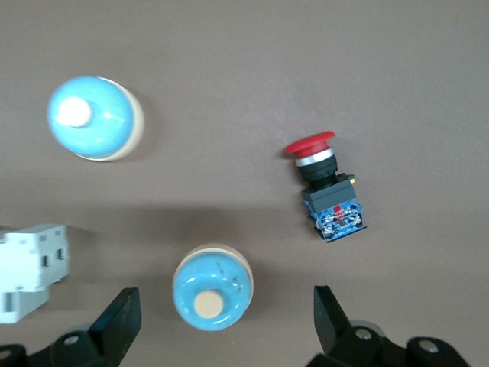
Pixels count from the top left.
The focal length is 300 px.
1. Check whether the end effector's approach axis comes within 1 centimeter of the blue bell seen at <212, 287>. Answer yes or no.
No
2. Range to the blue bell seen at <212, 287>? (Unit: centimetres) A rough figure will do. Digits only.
21
